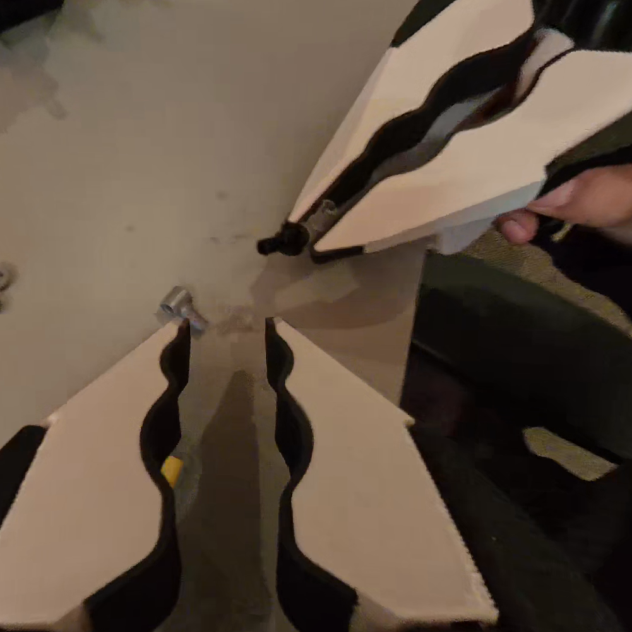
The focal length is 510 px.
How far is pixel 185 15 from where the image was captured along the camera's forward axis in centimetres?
20.7

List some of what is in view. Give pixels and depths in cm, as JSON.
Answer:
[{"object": "small grey connector", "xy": [181, 304], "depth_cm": 15.9}, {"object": "grey table", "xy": [151, 110], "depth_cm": 18.6}]

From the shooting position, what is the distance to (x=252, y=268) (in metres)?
0.18

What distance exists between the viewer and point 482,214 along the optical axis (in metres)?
0.17

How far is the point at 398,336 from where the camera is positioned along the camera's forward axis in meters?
0.20

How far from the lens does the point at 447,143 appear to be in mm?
160

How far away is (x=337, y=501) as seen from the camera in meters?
0.08

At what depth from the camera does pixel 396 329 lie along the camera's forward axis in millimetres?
202

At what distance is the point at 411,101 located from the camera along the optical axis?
16.7 centimetres

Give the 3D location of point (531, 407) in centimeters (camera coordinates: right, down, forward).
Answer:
(13.5, 6.4, 35.5)
